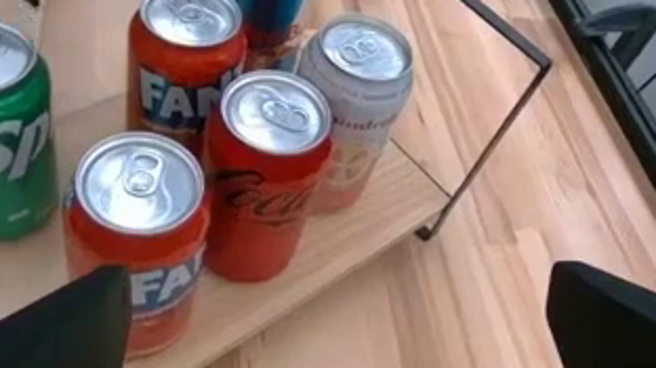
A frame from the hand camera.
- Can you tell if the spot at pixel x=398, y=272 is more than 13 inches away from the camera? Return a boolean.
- true
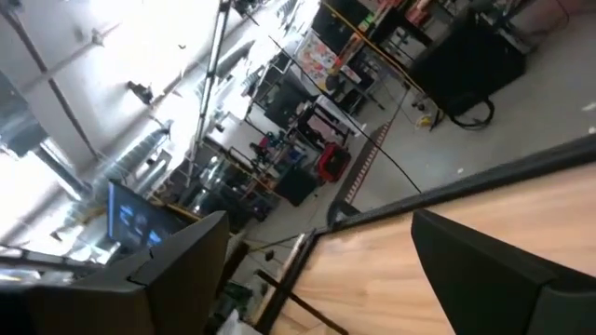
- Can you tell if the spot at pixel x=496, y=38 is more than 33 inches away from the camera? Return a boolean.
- true
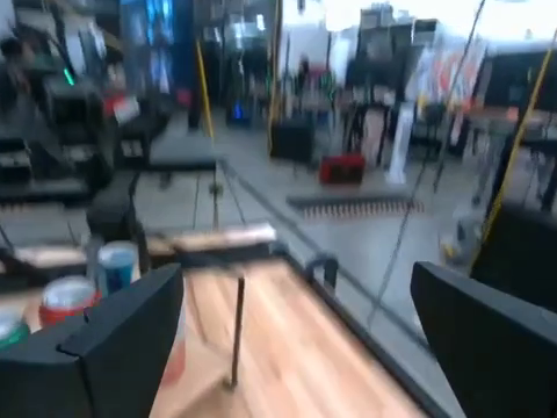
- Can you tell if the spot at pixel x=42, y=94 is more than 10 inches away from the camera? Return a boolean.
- true
